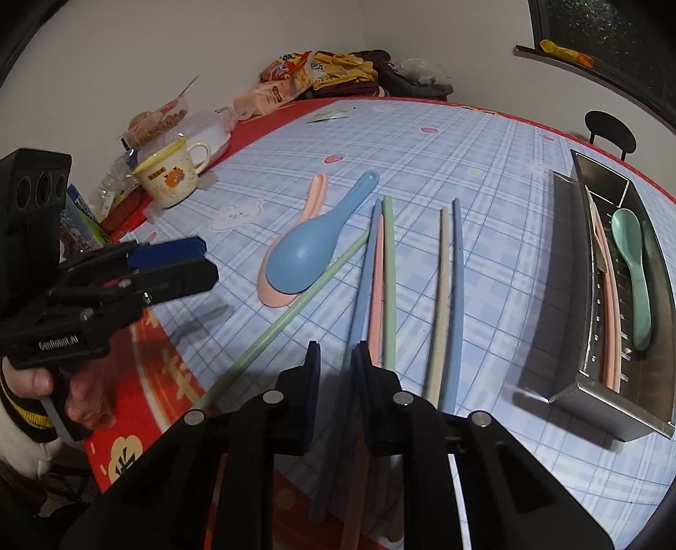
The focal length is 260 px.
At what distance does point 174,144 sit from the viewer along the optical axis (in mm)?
302

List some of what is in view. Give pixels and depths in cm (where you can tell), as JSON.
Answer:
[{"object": "green spoon", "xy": [633, 262]}, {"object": "pink utensil", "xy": [606, 279]}, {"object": "tray", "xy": [581, 310]}, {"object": "blue chopstick", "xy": [363, 271], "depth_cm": 17.4}, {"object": "yellow-rimmed mug", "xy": [169, 177], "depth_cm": 29.8}]

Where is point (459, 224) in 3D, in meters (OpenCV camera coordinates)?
(0.096, -0.045, 0.184)

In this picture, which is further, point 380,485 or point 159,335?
point 159,335

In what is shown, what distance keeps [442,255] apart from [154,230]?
0.367 metres

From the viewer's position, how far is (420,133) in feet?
1.045

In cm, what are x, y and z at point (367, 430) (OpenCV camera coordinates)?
(1.0, 4.6, 7.1)

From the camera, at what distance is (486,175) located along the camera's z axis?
224 mm

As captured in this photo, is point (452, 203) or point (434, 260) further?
point (452, 203)

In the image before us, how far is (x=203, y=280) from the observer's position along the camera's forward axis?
121mm

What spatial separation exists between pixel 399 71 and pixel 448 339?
3.563ft

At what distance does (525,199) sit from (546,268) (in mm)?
89

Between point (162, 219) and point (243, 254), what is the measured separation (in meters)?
0.223

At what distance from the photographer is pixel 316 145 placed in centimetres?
34.8

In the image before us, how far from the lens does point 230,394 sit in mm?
135

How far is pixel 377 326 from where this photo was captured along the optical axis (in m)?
0.144

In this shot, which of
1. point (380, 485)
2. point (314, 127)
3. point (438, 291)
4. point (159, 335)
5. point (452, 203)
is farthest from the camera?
point (314, 127)

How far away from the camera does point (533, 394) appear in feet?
0.320
